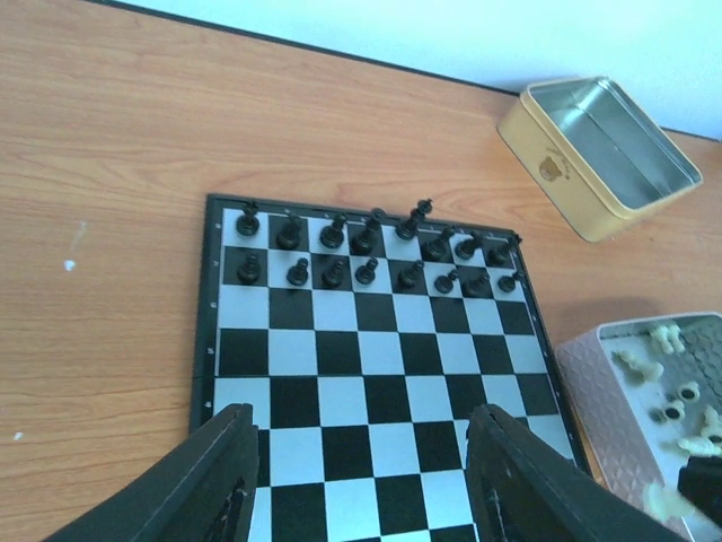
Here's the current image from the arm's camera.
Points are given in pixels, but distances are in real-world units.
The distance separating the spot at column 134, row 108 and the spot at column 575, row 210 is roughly 44.0 centimeters.
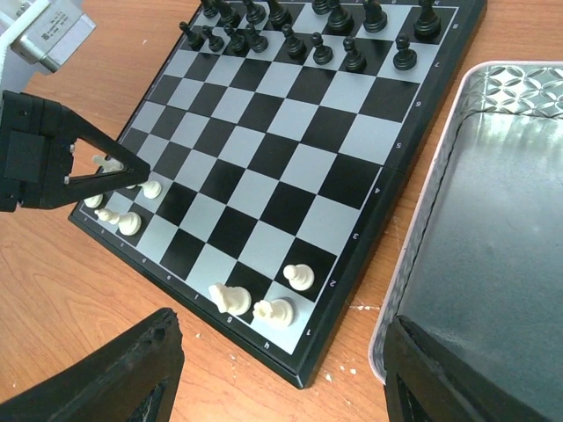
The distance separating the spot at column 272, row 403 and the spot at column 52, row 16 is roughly 26.7 centimeters.
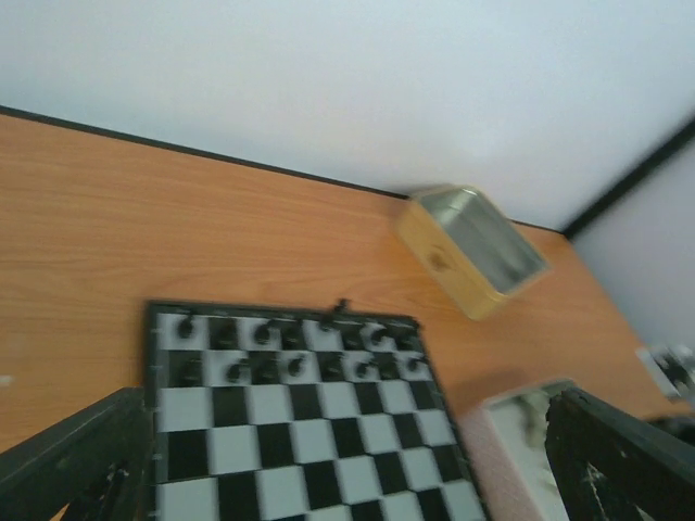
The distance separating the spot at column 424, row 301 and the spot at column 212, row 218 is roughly 27.2 centimeters.
